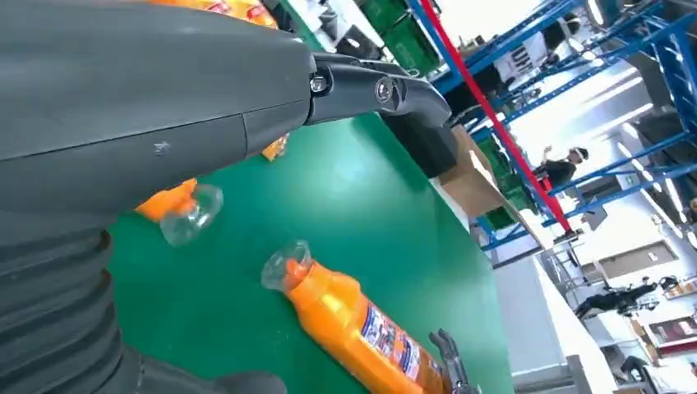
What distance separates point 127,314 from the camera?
0.28 meters

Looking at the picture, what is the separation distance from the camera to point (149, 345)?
277mm

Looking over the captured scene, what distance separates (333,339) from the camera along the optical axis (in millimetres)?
375

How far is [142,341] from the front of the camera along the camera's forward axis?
275 millimetres

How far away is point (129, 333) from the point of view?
0.27 metres
